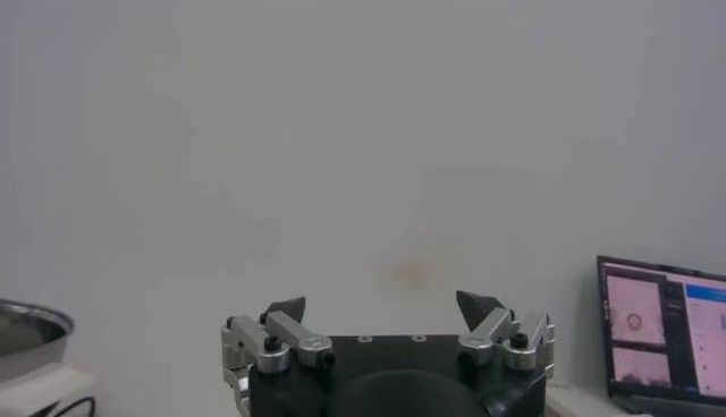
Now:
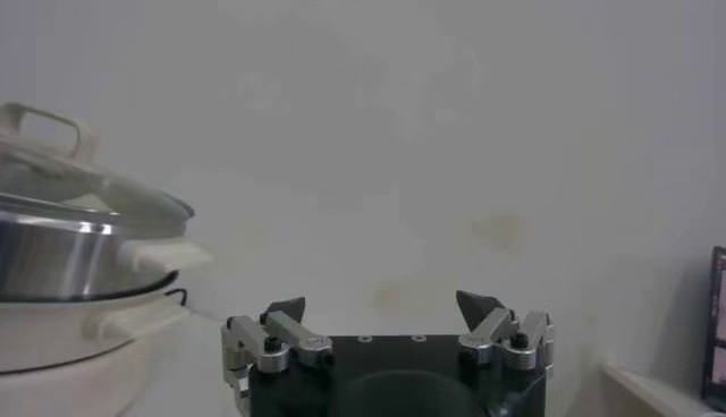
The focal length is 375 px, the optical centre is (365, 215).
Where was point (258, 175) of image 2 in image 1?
[162, 259]
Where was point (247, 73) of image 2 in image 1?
[137, 159]
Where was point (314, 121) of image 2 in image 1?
[213, 198]
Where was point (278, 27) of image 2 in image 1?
[163, 111]
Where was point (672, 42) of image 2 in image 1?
[526, 85]
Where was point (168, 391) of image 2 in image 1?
out of view
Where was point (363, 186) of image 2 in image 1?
[272, 254]
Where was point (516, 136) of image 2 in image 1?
[410, 184]
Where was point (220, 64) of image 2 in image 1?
[107, 153]
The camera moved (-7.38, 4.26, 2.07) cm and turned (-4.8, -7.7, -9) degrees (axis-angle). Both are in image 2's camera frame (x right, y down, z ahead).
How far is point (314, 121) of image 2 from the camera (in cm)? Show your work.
In image 1: (213, 198)
Lens distortion: small
Without the rotation = (213, 198) rotated by (4.8, 7.7, 9) degrees = (274, 149)
Disparity in x = 274 - 314 = -40 px
Pixels from centre = 274 - 365 = -91 px
Depth = (focal length × move right - pixels from centre × move ahead) / disparity = (375 × (-7.38) - (-91) × 2.07) / (-40) = (-2767.5 - (-188.37)) / (-40) = -2579.13 / (-40) = 64.5 cm
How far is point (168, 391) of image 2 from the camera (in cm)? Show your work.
In image 1: out of view, so can't triangulate
Depth ≈ 45.2 cm
